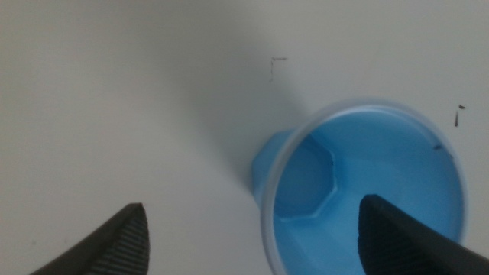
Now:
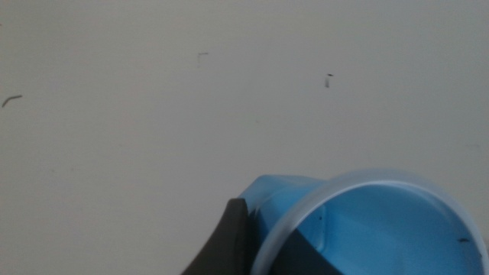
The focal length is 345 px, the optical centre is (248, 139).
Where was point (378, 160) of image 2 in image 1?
out of view
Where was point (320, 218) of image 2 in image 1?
moved
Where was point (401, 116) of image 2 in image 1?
out of view
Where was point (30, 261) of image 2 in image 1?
out of view
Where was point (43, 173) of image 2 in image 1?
[24, 246]
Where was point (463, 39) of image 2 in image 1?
out of view
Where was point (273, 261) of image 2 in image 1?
on the gripper
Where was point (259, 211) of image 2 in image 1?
on the gripper
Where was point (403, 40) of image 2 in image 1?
out of view
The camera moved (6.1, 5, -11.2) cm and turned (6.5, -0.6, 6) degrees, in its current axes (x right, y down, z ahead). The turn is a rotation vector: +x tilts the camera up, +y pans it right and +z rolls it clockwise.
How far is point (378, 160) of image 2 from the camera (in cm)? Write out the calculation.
Same point in image 1: out of view, so can't triangulate
Estimated depth ≈ 31.2 cm
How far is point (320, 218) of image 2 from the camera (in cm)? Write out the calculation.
Same point in image 1: it moved, so can't triangulate
Estimated depth ≈ 15.9 cm
